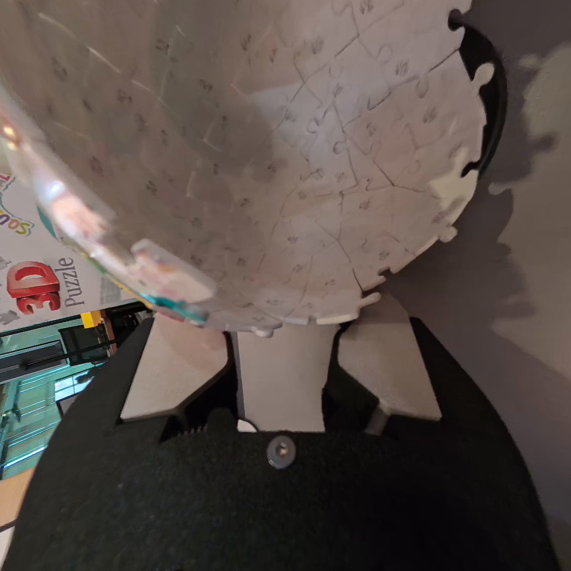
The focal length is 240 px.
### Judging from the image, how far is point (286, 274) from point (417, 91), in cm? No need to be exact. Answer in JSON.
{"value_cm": 9}

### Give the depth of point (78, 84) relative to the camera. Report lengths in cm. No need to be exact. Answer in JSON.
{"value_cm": 7}

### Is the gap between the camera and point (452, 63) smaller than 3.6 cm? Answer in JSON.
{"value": false}

